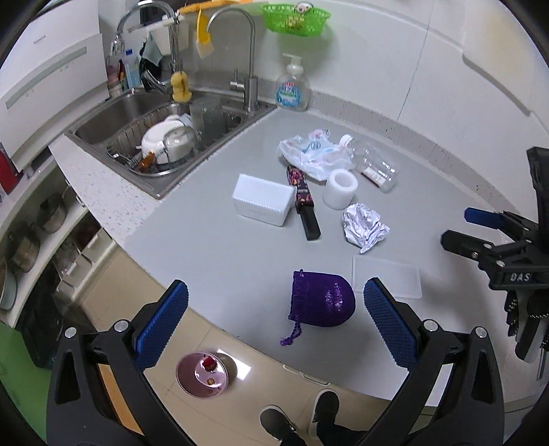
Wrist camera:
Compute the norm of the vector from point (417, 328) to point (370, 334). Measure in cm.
17.6 centimetres
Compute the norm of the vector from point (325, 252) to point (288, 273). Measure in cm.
5.8 centimetres
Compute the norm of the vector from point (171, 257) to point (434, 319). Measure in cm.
36.9 centimetres
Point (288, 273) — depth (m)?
0.244 metres
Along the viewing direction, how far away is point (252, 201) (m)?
0.253 metres
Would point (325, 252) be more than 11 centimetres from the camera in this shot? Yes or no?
Yes
